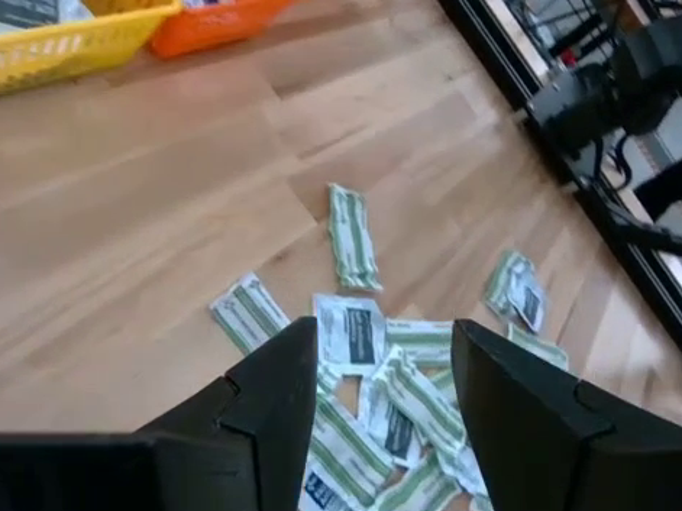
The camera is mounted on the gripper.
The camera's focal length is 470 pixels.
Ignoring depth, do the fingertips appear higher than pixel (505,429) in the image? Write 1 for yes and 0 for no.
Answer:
1.
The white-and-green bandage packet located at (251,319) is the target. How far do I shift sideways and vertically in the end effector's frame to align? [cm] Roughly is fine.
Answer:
The gripper should go 6 centimeters to the left and 7 centimeters down.
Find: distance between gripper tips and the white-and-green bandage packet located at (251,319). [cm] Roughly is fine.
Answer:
The gap is 18 centimeters.
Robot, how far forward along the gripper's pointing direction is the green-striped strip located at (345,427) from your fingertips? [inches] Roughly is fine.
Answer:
Approx. 5 inches.
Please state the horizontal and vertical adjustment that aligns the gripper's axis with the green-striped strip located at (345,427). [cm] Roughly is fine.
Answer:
To center the green-striped strip located at (345,427) on the tool axis, the gripper moves 1 centimeter to the left and 13 centimeters down.
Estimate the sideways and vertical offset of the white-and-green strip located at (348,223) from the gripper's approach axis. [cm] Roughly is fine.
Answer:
The in-plane displacement from the gripper axis to the white-and-green strip located at (348,223) amounts to 1 centimeter to the left and 3 centimeters down.
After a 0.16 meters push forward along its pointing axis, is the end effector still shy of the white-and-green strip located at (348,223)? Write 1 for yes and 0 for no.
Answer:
1
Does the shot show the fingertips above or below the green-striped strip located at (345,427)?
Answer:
The fingertips appear above the green-striped strip located at (345,427) in the shot.
